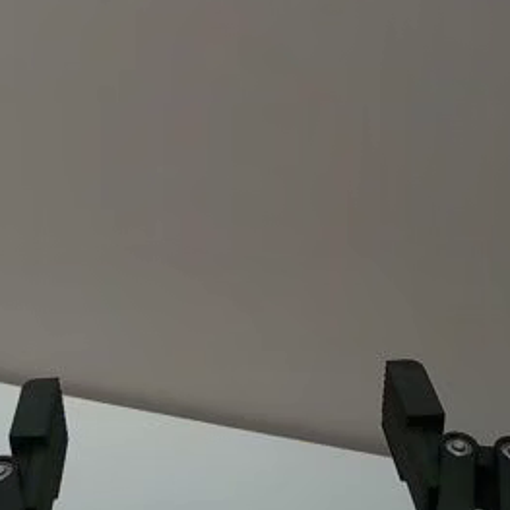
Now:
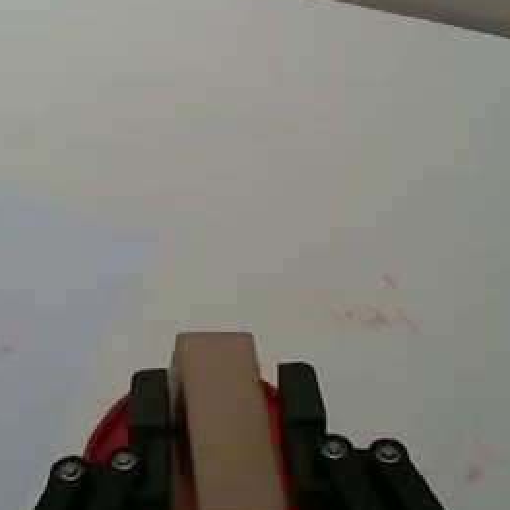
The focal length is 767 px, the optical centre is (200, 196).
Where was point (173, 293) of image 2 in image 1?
out of view
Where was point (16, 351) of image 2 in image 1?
out of view
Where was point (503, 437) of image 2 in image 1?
out of view
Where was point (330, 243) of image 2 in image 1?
out of view
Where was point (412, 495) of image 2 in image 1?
on the gripper
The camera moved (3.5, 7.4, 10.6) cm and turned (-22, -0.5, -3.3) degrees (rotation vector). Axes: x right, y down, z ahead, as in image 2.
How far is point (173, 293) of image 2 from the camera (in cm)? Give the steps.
In image 1: out of view, so can't triangulate
Depth ≈ 24.3 cm
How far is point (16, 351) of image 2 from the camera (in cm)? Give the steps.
In image 1: out of view, so can't triangulate
Depth ≈ 22.1 cm
